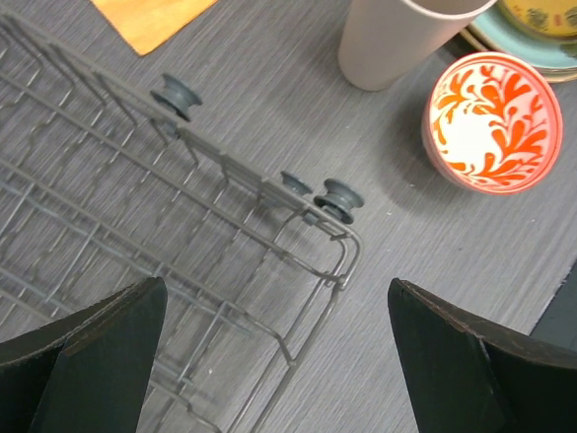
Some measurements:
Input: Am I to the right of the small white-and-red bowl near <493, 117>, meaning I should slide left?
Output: No.
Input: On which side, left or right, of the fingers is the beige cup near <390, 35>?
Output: Right, no doubt.
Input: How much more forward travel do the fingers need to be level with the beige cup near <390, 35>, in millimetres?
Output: 187 millimetres in the pointing direction.
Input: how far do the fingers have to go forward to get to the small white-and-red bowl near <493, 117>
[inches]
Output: 8.6 inches from the fingertips.
